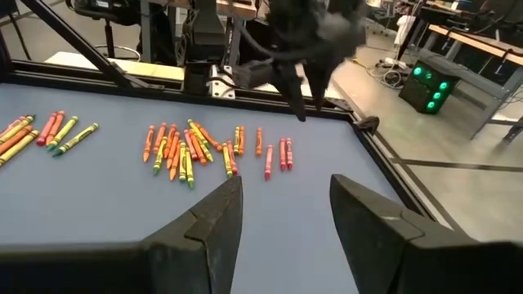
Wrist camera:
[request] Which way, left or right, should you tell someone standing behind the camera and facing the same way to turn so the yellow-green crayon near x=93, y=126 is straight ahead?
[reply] left
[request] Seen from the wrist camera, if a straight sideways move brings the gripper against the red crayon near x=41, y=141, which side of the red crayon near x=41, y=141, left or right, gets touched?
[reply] right
